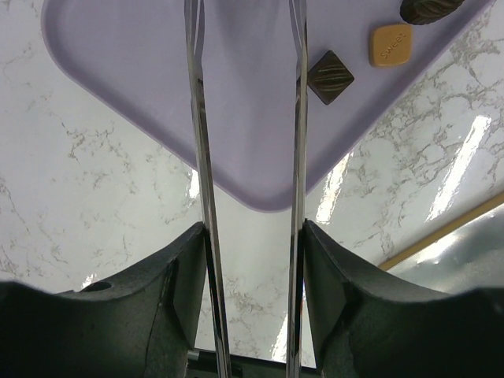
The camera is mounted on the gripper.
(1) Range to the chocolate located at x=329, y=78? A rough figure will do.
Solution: 210 millimetres
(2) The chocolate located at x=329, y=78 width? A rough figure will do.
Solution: 26 millimetres
